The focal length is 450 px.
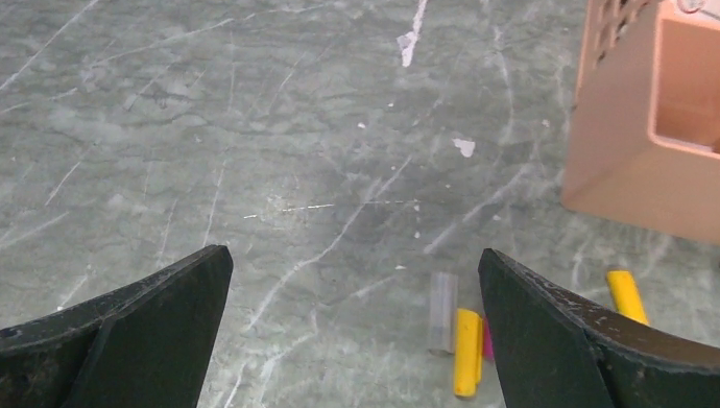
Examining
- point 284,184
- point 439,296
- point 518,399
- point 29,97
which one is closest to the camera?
point 518,399

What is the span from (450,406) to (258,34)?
0.249 meters

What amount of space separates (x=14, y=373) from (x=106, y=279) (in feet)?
0.679

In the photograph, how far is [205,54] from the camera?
0.952ft

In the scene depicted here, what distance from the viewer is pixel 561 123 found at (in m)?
0.272

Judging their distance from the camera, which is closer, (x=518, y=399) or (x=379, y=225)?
(x=518, y=399)

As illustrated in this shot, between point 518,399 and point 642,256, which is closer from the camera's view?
point 518,399

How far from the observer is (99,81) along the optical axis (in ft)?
0.936

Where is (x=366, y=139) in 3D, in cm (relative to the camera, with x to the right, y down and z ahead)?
(0.4, -3.9, 27.0)

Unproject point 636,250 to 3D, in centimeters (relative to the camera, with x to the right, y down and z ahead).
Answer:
(15.6, 2.6, 24.7)

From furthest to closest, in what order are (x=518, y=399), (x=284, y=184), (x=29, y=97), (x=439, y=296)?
1. (x=29, y=97)
2. (x=284, y=184)
3. (x=439, y=296)
4. (x=518, y=399)

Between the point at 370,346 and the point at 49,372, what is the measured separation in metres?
0.181

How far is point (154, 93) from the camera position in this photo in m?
0.282

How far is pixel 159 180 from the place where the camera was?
0.265m

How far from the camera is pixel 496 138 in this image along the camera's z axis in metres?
0.269

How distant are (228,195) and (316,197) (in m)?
0.051

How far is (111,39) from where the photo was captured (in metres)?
0.295

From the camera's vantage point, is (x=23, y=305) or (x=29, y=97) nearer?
(x=23, y=305)

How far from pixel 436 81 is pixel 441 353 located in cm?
16.2

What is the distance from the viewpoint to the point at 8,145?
27.3cm

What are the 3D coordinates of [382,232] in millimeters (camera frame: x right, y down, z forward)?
(13, 16, 253)

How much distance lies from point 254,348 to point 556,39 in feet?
0.870

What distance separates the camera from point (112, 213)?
25.9 centimetres
